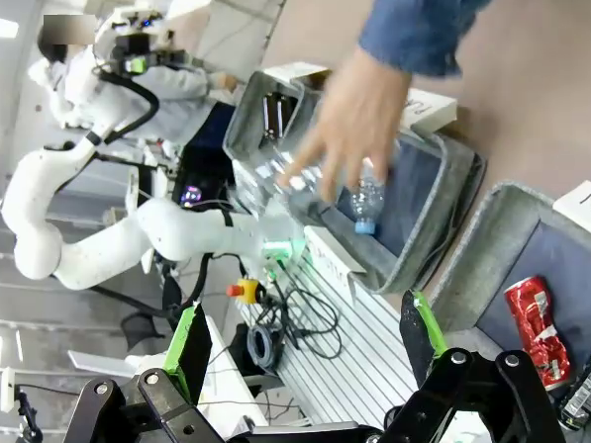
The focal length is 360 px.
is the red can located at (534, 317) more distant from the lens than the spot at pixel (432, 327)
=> yes
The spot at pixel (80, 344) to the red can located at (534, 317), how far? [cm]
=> approximately 416.4 cm
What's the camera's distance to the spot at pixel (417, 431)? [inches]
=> approximately 2.6 in
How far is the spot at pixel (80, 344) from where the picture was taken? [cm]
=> approximately 330.6 cm
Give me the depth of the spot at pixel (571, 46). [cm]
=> approximately 32.7 cm
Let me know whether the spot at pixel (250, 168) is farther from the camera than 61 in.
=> no
